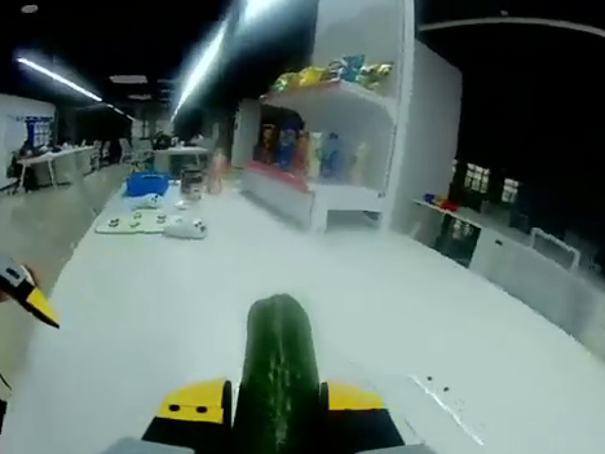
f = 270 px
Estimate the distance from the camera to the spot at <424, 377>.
Around 0.353 m.
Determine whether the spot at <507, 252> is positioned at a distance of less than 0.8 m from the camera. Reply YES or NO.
NO
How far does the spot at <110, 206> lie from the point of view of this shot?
Around 0.900 m.
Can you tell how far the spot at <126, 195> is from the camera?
Its depth is about 1.097 m.
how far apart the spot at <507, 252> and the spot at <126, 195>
2.619 m or so.
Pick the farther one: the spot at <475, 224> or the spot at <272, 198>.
the spot at <475, 224>
